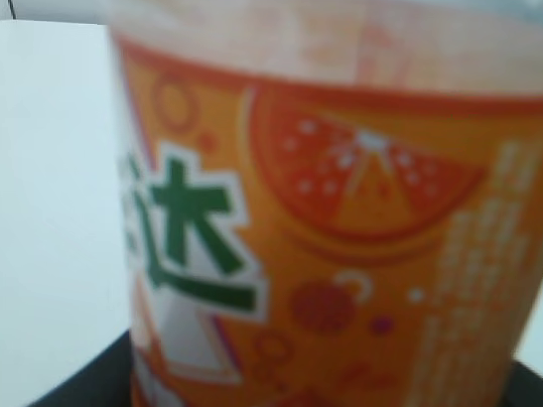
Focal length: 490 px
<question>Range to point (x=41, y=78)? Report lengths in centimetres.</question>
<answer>51.2 cm</answer>
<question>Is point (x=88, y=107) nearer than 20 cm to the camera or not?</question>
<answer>nope</answer>
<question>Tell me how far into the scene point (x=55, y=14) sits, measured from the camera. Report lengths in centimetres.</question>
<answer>66.2 cm</answer>
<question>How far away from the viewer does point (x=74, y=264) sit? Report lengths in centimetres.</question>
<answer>28.7 cm</answer>
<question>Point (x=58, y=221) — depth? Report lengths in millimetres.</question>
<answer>320 mm</answer>
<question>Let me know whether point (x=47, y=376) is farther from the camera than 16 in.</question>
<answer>nope</answer>
